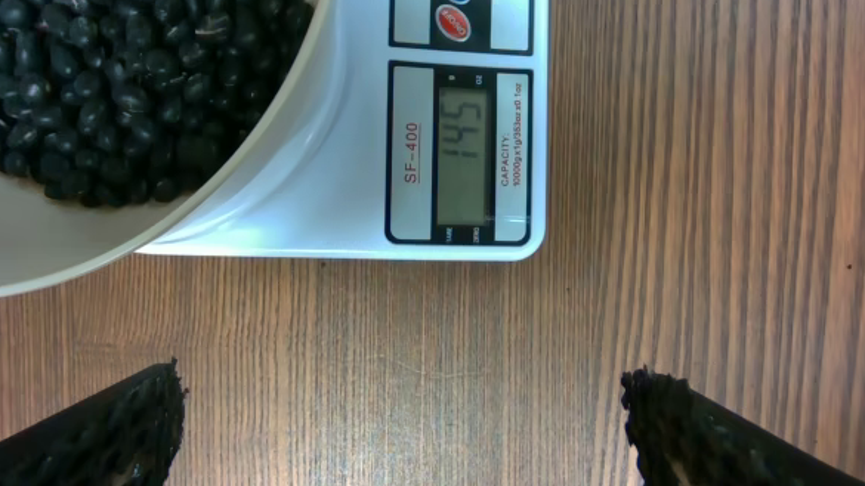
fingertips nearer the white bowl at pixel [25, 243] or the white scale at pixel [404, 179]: The white scale.
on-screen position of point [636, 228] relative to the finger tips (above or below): Above.
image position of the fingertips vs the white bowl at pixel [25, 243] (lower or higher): Lower.
